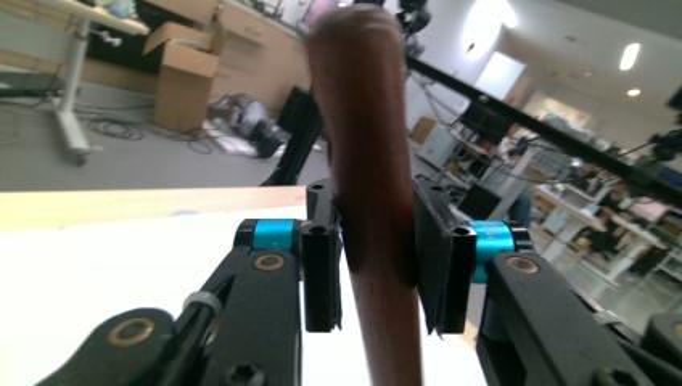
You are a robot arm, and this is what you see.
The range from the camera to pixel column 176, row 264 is 38.0 cm.
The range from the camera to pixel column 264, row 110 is 255.5 cm.
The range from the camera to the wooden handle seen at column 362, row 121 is 7.8 cm.
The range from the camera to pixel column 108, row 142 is 169.9 cm.
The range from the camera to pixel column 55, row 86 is 182.3 cm.
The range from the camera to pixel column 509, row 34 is 505.9 cm.
